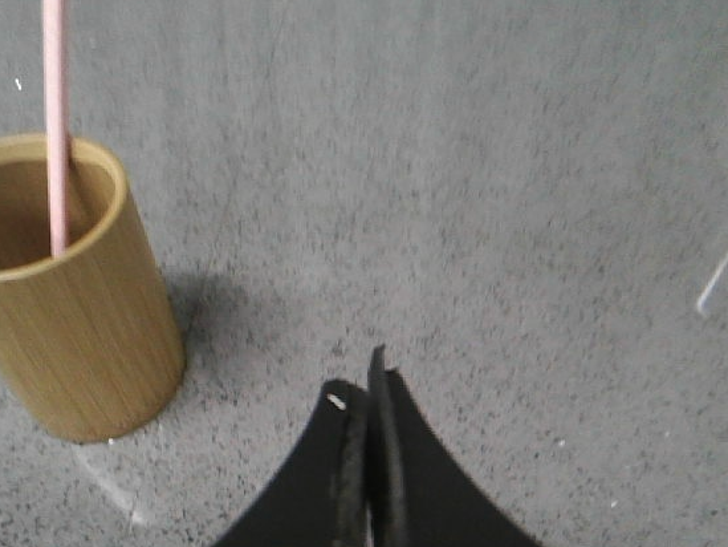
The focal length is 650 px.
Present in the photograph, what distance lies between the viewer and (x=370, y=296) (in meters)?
0.383

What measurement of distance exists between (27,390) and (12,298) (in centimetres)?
7.0

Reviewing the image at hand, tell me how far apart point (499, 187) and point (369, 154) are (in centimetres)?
9.4

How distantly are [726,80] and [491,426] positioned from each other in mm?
375

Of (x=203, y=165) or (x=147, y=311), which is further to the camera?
(x=203, y=165)

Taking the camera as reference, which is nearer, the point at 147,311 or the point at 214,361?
the point at 147,311

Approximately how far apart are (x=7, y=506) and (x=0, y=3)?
480mm

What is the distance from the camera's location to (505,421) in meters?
0.336

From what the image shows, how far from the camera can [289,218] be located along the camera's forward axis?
1.383 feet

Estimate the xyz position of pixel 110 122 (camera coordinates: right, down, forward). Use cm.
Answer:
(-18.7, -11.1, 47.9)

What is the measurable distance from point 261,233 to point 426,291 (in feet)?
0.365

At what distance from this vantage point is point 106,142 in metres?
0.465

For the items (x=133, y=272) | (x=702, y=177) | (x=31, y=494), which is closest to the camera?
(x=133, y=272)

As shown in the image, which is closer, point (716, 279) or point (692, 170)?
point (716, 279)

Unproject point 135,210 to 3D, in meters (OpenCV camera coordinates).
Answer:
(-0.095, -0.026, 0.269)

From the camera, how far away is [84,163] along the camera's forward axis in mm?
276

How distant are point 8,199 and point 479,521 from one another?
0.277 meters

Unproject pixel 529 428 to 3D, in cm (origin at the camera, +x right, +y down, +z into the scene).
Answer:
(8.3, 7.7, 33.4)

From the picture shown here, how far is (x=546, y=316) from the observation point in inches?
14.84

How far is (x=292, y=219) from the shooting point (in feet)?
1.381

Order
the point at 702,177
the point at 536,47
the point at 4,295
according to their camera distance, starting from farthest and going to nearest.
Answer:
the point at 536,47
the point at 702,177
the point at 4,295

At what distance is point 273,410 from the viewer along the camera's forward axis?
1.104 feet

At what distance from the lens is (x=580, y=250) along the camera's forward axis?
0.409 m
